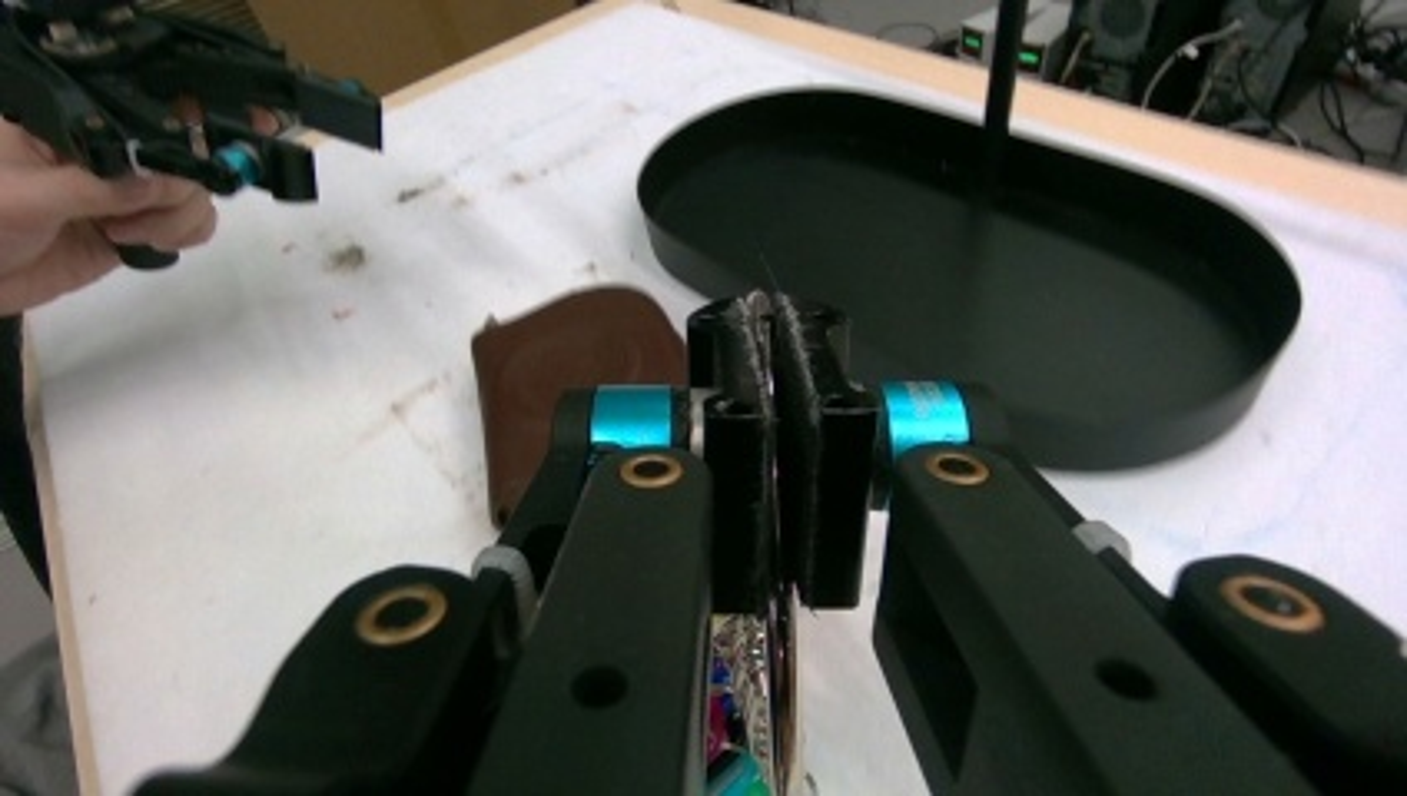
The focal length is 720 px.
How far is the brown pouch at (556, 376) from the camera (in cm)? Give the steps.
Real size: about 8.7 cm
Edge pixels: (486, 432), (653, 301)
Size in pixels = sqrt((653 - 486)^2 + (432 - 301)^2) = 212 px
Depth = focal length * real size / size in pixels = 720 * 8.7 / 212 = 29.5 cm
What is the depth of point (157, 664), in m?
0.258
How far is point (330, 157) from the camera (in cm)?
51.9
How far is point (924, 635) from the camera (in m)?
0.073
